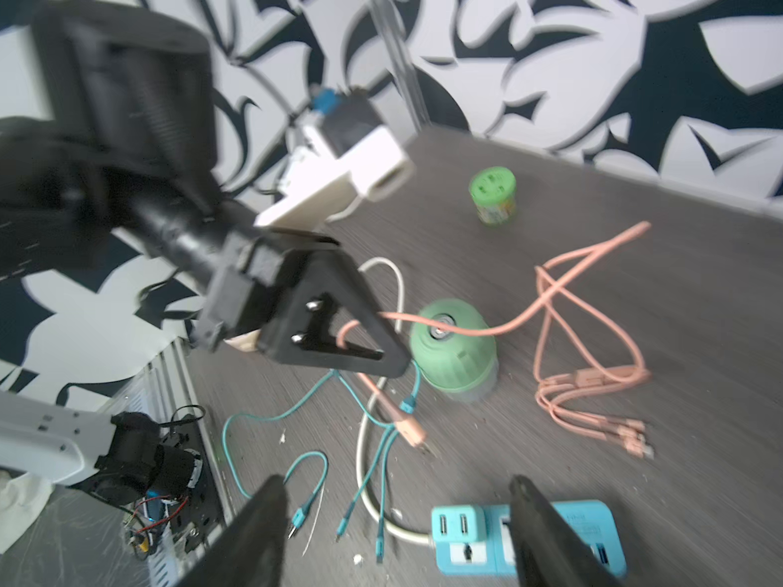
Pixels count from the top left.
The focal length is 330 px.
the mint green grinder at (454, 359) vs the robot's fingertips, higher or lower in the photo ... higher
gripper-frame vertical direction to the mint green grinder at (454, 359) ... down
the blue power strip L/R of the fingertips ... right
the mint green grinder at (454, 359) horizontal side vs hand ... right
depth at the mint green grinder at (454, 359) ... 32.7 centimeters
